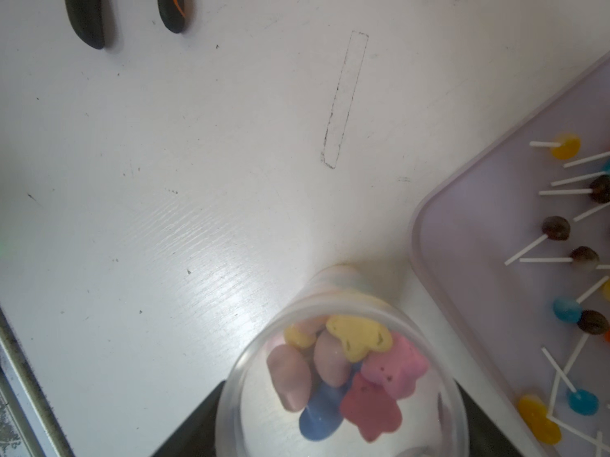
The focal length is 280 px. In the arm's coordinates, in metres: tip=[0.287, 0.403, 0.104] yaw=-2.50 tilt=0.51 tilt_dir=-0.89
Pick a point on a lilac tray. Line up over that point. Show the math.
Lilac tray: pixel (477, 219)
Going straight down, the gripper lands at: (334, 327)
Error right in the picture ≈ 0.094 m
Error up in the picture ≈ 0.069 m
Picture right, in the arm's axes = (cos(yaw), sin(yaw)) = (cos(-2.50), sin(-2.50)) = (-0.801, -0.598)
Picture up, in the arm's axes = (-sin(yaw), cos(yaw)) = (0.598, -0.801)
Move = error right × picture right + error up × picture up = 0.094 × (-0.801, -0.598) + 0.069 × (0.598, -0.801) = (-0.034, -0.111) m
Goal = tip + move = (0.287, 0.403) + (-0.034, -0.111) = (0.253, 0.292) m
Length of the move = √((-0.034)² + (-0.111)²) = 0.116 m
Lined up already (within 0.02 m)? 0.116 ≥ 0.02, so no
